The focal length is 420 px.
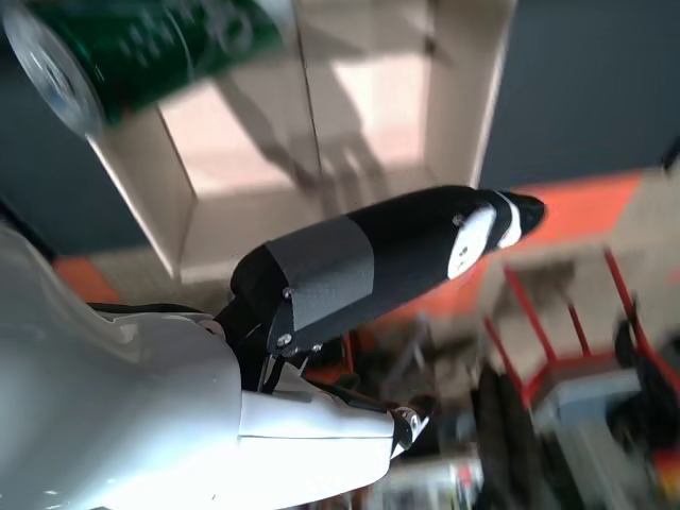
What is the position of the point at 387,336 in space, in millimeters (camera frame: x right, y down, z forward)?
(217, 388, 2066)

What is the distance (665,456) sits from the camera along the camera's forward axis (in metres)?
1.53

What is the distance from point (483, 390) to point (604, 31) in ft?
6.83

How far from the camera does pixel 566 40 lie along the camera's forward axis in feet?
1.02

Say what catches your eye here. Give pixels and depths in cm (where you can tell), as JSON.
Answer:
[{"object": "can", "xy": [139, 48]}, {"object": "box floor", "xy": [351, 118], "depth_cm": 33.8}]

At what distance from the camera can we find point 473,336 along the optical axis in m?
2.21

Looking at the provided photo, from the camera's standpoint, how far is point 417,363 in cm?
214.2

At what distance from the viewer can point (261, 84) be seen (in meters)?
0.31

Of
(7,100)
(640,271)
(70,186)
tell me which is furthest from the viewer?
(640,271)

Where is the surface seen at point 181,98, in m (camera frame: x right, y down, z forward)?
(-0.119, -0.117, 0.305)

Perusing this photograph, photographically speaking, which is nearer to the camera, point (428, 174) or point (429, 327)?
point (428, 174)

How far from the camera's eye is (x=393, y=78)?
31.6 centimetres

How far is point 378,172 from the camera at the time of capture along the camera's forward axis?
1.254ft

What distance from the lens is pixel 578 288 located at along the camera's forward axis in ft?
6.58

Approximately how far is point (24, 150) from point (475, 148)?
1.109 ft

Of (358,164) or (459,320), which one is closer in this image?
(358,164)

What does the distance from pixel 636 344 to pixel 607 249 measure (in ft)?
1.34

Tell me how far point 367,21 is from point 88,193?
0.897 ft
